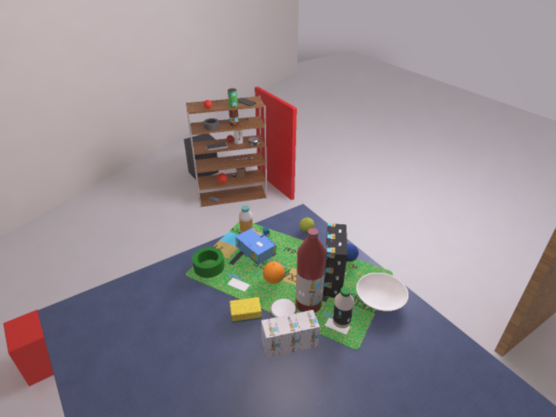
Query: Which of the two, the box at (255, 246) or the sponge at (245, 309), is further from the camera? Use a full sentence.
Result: In terms of distance to the camera, between the box at (255, 246) and the sponge at (245, 309) the larger belongs to the box.
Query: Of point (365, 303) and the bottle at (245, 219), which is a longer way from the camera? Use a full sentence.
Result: Comparing how far point (365, 303) and the bottle at (245, 219) are from the camera, the farther is the bottle at (245, 219).
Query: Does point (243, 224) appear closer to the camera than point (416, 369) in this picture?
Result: Nope
